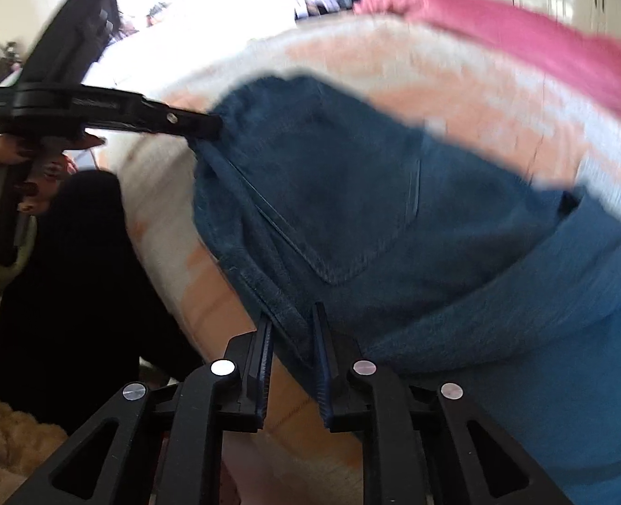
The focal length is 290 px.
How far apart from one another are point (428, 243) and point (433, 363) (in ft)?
0.184

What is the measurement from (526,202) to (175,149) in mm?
290

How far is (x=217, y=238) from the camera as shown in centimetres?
14.6

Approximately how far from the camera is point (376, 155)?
168mm

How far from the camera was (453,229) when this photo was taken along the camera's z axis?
5.20 inches

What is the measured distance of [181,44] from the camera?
3.245ft

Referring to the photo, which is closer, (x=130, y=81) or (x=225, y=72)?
(x=225, y=72)

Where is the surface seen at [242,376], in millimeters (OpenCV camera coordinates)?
(-19, 37, 78)

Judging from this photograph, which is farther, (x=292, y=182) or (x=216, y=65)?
(x=216, y=65)

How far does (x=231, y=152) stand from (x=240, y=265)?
78 mm

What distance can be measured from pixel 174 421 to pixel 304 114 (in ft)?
0.612

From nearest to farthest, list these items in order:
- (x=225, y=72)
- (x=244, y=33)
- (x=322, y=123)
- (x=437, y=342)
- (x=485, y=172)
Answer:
(x=437, y=342)
(x=485, y=172)
(x=322, y=123)
(x=225, y=72)
(x=244, y=33)

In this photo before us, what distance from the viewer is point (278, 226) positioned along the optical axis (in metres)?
0.145

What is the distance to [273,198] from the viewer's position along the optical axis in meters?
0.152

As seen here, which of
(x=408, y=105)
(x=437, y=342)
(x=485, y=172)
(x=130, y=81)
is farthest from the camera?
(x=130, y=81)

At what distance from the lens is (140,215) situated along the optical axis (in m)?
0.211

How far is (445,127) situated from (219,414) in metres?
0.277

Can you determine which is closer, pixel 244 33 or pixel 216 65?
pixel 216 65

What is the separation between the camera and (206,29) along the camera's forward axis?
103.6 centimetres

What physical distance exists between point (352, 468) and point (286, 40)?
26.07 inches

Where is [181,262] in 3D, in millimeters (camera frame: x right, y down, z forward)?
(-86, 7, 179)

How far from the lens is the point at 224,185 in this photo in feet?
0.513

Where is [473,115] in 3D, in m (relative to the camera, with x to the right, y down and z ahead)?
(0.178, -0.143, 0.247)
